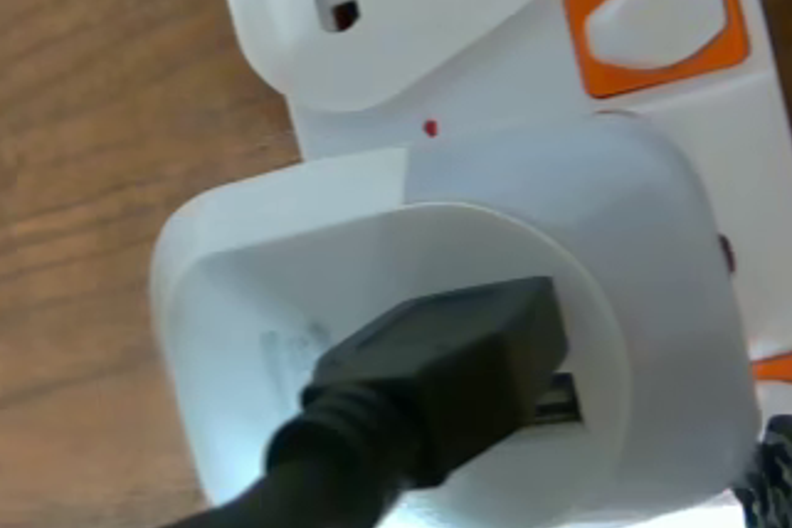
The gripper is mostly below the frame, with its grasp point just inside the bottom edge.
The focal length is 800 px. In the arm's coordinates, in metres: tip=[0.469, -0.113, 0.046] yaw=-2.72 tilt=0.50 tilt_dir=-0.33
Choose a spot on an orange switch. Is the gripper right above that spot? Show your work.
Orange switch: at (662, 20)
Spot straight below the gripper: (429, 385)
Offset right in the picture: about 0.036 m
Offset up in the picture: about 0.058 m
Picture right, in the arm's axes = (cos(yaw), sin(yaw)) = (cos(-2.72), sin(-2.72)) = (-0.912, -0.409)
Picture up, in the arm's axes = (-sin(yaw), cos(yaw)) = (0.409, -0.912)
Move = offset right * picture right + offset up * picture up = 0.036 * (-0.912, -0.409) + 0.058 * (0.409, -0.912) = (-0.009, -0.068) m
Target = tip + move = (0.469, -0.113) + (-0.009, -0.068) = (0.460, -0.181) m
Distance to move = sqrt((-0.009)^2 + (-0.068)^2) = 0.069 m
Lined up (within 0.02 m)? 0.069 >= 0.02, so no
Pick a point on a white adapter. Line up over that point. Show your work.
White adapter: at (622, 247)
Spot straight below the gripper: (429, 385)
Offset right in the picture: about 0.033 m
Offset up in the picture: about 0.034 m
Picture right, in the arm's axes = (cos(yaw), sin(yaw)) = (cos(-2.72), sin(-2.72)) = (-0.912, -0.409)
Picture up, in the arm's axes = (-sin(yaw), cos(yaw)) = (0.409, -0.912)
Move = offset right * picture right + offset up * picture up = 0.033 * (-0.912, -0.409) + 0.034 * (0.409, -0.912) = (-0.016, -0.045) m
Target = tip + move = (0.469, -0.113) + (-0.016, -0.045) = (0.453, -0.158) m
Distance to move = sqrt((-0.016)^2 + (-0.045)^2) = 0.048 m
Lined up before the move (within 0.02 m)? 0.048 >= 0.02, so no
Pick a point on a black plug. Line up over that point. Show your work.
Black plug: at (440, 371)
Spot straight below the gripper: (429, 385)
Offset right in the picture: about 0.023 m
Offset up in the picture: about 0.028 m
Picture right, in the arm's axes = (cos(yaw), sin(yaw)) = (cos(-2.72), sin(-2.72)) = (-0.912, -0.409)
Picture up, in the arm's axes = (-sin(yaw), cos(yaw)) = (0.409, -0.912)
Move = offset right * picture right + offset up * picture up = 0.023 * (-0.912, -0.409) + 0.028 * (0.409, -0.912) = (-0.010, -0.035) m
Target = tip + move = (0.469, -0.113) + (-0.010, -0.035) = (0.459, -0.148) m
Distance to move = sqrt((-0.010)^2 + (-0.035)^2) = 0.036 m
Lined up before the move (within 0.02 m)? 0.036 >= 0.02, so no
